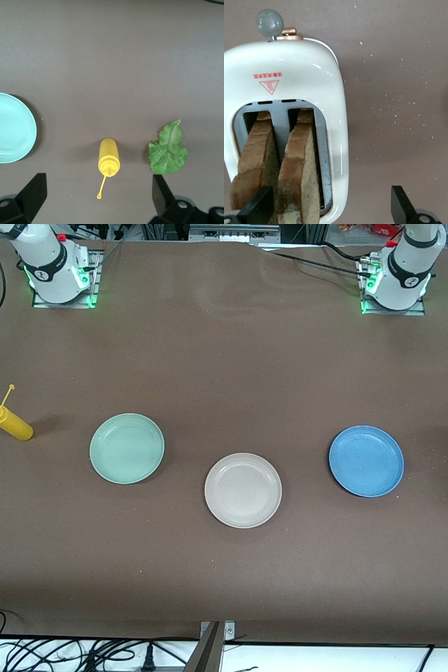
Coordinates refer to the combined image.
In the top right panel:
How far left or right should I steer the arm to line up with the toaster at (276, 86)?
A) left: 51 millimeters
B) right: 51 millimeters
A) left: 51 millimeters
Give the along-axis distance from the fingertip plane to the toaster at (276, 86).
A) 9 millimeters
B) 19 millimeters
B) 19 millimeters
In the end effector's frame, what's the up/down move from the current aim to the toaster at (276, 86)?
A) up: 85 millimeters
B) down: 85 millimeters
A) up: 85 millimeters
